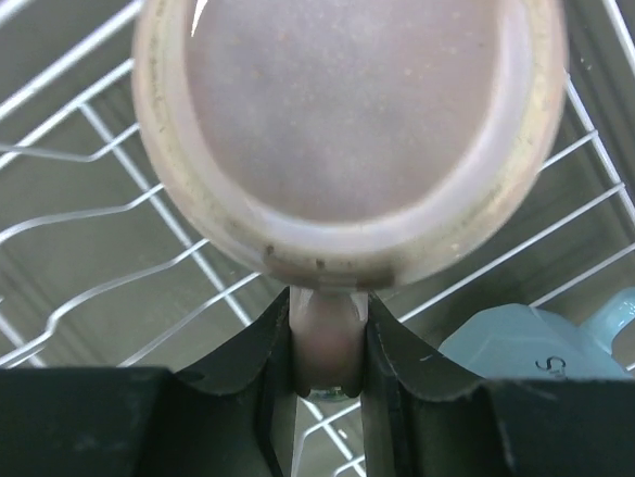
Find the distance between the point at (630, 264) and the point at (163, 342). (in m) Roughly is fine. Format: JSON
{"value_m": 0.27}
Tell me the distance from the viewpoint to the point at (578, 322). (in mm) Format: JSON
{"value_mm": 236}
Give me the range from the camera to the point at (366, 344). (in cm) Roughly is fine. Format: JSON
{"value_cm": 11}
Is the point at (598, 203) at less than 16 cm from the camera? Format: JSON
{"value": false}
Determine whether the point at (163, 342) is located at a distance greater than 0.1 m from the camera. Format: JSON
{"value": true}
